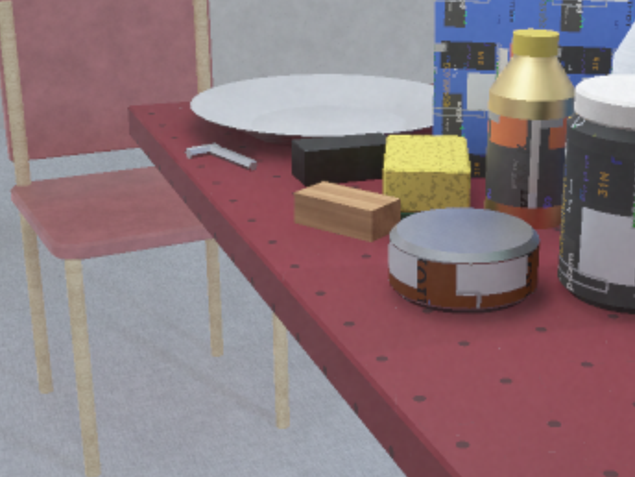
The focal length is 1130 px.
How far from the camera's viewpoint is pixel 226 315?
9.374ft

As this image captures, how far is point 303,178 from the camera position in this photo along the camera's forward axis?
826 millimetres

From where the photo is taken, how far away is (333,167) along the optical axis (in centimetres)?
82.7

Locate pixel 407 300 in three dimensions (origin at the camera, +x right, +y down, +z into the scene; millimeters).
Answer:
(50, 34, 623)

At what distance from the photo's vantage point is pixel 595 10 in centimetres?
78.4

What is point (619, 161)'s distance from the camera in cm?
57.0

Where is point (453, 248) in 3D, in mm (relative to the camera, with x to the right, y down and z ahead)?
(73, 5, 600)

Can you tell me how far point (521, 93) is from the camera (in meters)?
0.706

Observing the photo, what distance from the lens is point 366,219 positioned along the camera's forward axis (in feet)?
2.334

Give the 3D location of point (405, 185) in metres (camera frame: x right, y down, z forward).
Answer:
(0.058, -0.035, 0.742)

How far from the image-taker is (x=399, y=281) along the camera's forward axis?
0.619 meters

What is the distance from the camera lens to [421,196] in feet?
2.441
